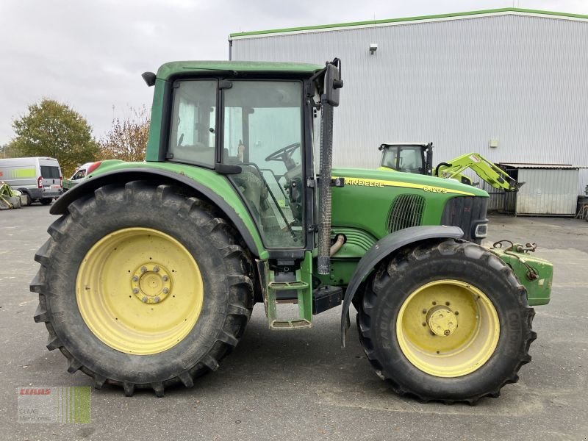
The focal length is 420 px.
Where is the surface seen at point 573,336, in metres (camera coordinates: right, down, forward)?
(2.76, 1.14, 4.13)

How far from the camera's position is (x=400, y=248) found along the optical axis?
9.52 feet

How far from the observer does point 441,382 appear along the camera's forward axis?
9.21 ft

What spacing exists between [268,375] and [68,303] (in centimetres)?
154

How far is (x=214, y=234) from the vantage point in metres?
2.81

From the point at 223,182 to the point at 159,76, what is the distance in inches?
35.3

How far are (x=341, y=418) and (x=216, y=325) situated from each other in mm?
1004

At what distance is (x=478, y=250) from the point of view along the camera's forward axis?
2812 mm

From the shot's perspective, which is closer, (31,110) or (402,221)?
(402,221)

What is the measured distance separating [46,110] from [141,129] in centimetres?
742

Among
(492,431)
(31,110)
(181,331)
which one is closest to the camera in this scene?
(492,431)

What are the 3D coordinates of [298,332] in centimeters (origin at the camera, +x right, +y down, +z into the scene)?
(5, 111, 415)

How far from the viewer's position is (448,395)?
279 cm

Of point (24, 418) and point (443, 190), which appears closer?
point (24, 418)

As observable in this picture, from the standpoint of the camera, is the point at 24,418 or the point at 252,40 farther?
the point at 252,40

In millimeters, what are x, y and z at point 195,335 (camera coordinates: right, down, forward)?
(-676, 787, 2863)

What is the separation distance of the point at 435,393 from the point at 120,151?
95.9 ft

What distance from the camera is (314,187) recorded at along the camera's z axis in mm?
3072

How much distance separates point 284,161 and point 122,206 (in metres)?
1.17

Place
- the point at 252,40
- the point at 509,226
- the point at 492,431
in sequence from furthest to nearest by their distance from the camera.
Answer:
1. the point at 252,40
2. the point at 509,226
3. the point at 492,431

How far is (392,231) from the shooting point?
11.1 feet

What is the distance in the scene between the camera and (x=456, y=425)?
258 centimetres

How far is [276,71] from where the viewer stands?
9.70 ft
